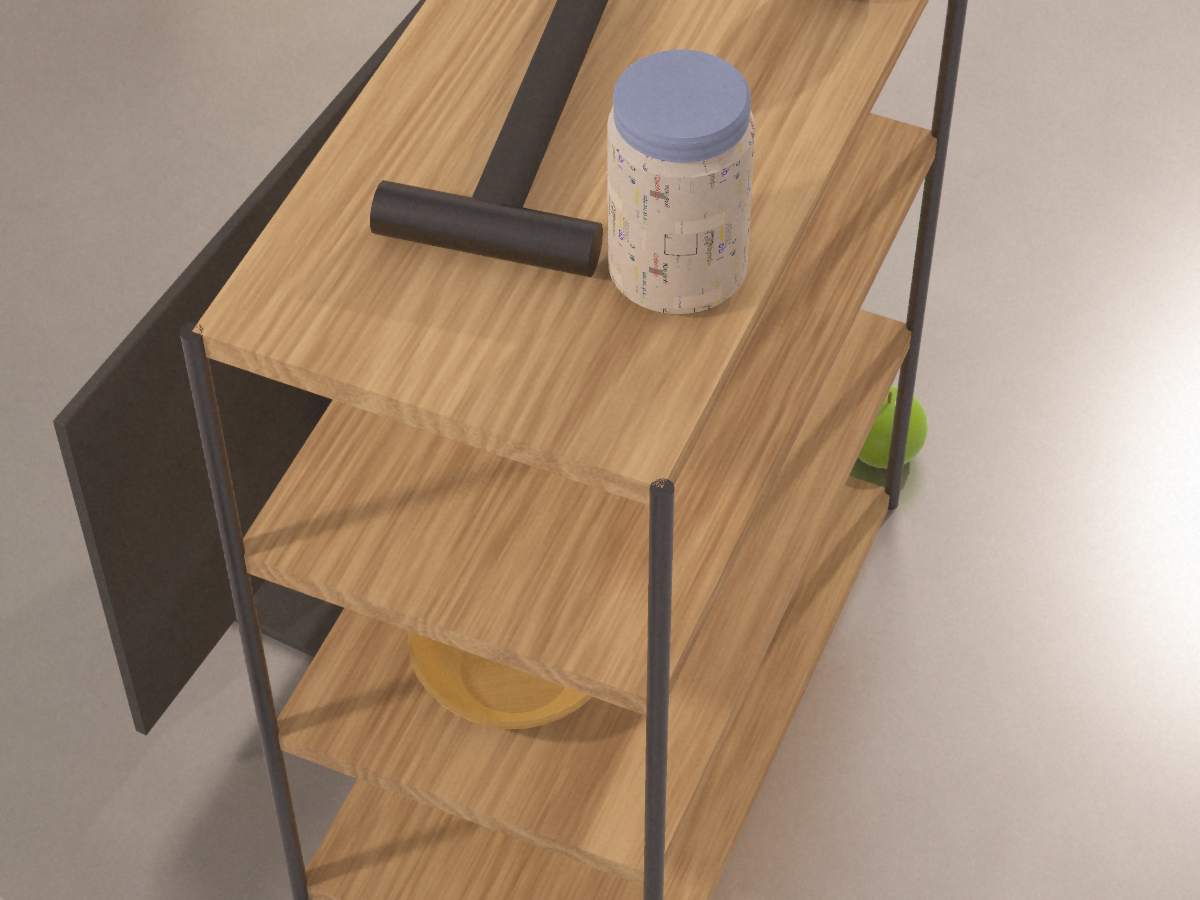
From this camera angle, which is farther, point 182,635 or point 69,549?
point 69,549

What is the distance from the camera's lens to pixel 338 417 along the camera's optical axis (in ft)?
4.65

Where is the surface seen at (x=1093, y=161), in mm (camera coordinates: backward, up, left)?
(-2056, 231, -395)

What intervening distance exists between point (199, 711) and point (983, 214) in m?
0.74

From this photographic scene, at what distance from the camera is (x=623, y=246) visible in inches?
47.31

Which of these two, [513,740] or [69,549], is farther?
[69,549]

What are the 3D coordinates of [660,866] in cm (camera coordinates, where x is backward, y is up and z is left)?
(-141.6, -23.0, -3.3)

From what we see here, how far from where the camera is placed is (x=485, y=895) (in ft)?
5.33

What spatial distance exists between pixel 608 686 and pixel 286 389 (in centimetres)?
41.1

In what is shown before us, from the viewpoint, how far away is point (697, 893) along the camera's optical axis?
63.92 inches

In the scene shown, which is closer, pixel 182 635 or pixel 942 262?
pixel 182 635

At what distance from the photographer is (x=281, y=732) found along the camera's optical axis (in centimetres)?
149.4

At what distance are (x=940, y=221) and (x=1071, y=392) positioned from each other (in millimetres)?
195

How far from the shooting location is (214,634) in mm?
1665

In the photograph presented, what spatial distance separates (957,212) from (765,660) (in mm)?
468

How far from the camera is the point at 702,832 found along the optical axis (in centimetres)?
165.1

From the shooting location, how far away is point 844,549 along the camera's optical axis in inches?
70.62
